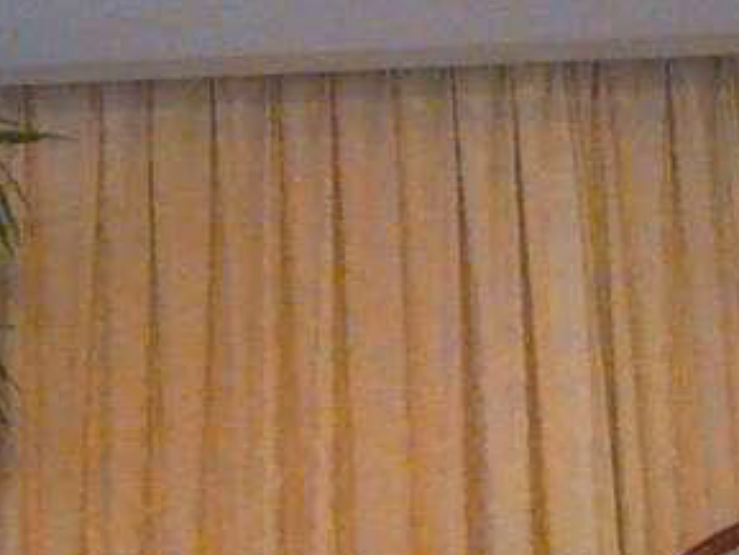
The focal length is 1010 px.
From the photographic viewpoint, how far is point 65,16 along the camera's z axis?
2.447 metres

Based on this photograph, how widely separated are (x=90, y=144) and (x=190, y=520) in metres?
1.118

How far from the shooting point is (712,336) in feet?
9.274

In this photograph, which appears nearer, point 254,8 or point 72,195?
point 254,8

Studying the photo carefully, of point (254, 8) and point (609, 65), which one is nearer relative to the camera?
point (254, 8)

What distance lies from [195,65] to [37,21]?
480 mm

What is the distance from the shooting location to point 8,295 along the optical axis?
277.7 cm

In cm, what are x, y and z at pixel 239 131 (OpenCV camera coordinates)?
(-37.7, -41.2, 292.1)

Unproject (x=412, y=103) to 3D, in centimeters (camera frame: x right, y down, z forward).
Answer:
(11.4, -48.4, 294.8)

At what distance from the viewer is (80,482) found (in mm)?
2664

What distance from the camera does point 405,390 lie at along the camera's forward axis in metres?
2.735

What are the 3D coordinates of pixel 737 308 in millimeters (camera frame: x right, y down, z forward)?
(987, 91, 2836)

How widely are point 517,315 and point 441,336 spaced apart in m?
0.211

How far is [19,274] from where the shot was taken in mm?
2798

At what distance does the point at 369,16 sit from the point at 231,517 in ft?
4.371

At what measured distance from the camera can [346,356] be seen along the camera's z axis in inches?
108.55

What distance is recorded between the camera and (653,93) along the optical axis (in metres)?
2.990

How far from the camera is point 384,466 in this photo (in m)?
2.676

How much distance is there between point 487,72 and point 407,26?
42.4 cm

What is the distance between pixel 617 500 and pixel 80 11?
1840 mm

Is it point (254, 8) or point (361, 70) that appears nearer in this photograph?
point (254, 8)
